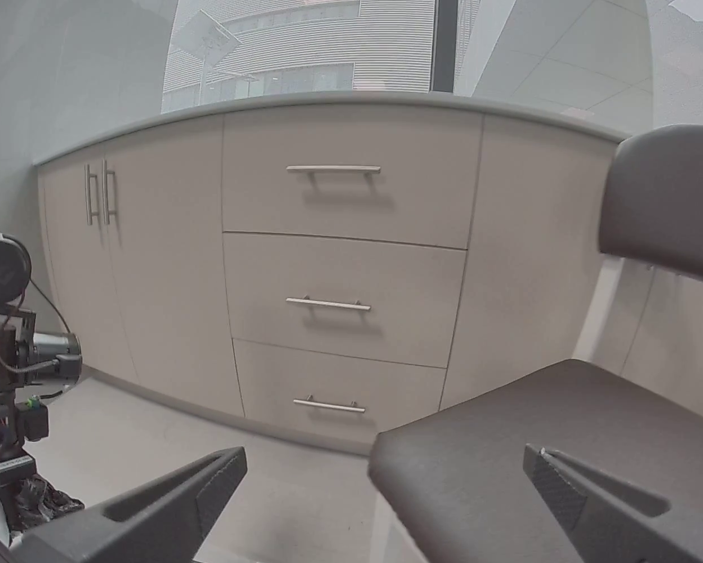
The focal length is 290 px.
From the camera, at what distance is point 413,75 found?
2.660 feet

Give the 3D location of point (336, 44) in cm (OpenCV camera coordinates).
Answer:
(-6.9, -81.1, 85.3)

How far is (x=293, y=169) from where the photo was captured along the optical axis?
17.84 inches

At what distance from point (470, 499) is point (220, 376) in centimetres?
63.5

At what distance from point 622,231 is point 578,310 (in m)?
0.187

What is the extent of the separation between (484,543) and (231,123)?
64.0 cm

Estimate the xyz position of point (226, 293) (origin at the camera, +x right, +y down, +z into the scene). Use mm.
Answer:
(-256, 22, 575)

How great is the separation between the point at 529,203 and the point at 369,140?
27.3cm

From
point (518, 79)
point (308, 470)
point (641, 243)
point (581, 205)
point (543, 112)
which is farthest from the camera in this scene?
point (518, 79)

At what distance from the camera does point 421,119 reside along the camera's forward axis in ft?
1.365

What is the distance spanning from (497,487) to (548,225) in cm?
41.5

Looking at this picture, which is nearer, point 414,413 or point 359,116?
point 359,116

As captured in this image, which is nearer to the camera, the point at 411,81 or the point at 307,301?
the point at 307,301

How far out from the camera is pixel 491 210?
428 mm

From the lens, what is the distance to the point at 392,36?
2.572 ft

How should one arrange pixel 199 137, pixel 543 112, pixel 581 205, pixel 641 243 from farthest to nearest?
1. pixel 199 137
2. pixel 581 205
3. pixel 543 112
4. pixel 641 243

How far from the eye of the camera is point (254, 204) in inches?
20.18

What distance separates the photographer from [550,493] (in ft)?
0.198

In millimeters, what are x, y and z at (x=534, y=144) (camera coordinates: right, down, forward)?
(281, -221, 384)

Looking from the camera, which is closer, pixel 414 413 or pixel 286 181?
pixel 286 181

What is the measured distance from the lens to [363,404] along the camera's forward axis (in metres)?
0.575

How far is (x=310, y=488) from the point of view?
0.583 m

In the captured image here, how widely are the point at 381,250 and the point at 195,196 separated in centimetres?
37.9
